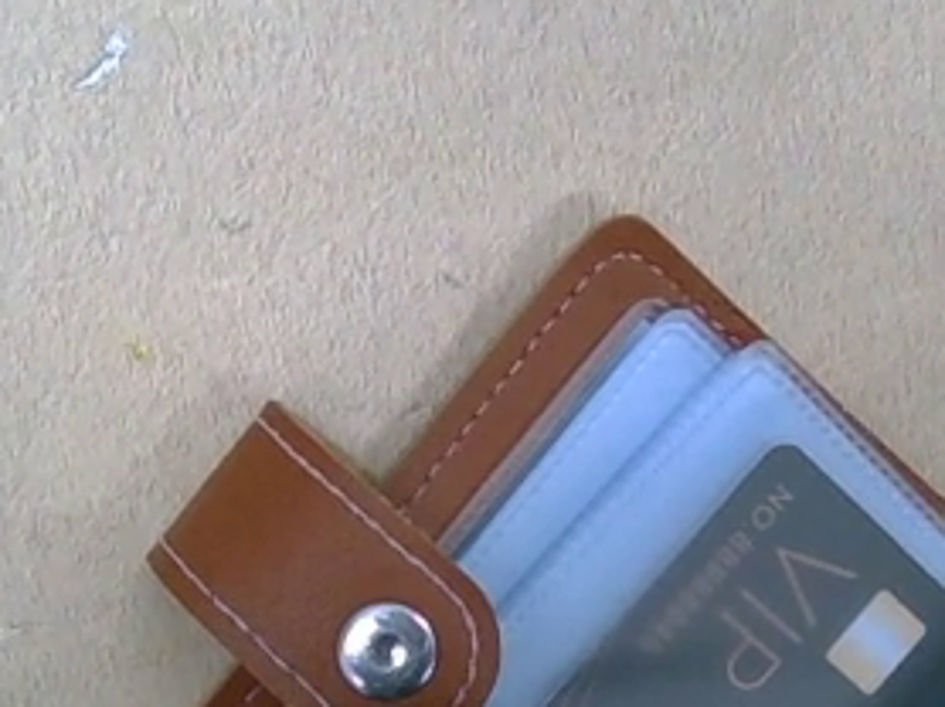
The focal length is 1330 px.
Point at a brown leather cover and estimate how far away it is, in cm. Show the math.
Pixel: (290, 542)
Endpoints: (262, 681), (407, 519)
Size in pixels = √((407 − 262)² + (681 − 519)²) = 217 px
Real size ≈ 2.2 cm
Depth = focal length × real size ÷ size in pixels = 1330 × 2.2 ÷ 217 = 13.5 cm
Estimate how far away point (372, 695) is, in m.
0.132
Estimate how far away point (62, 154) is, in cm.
13.5
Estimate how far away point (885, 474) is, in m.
0.155
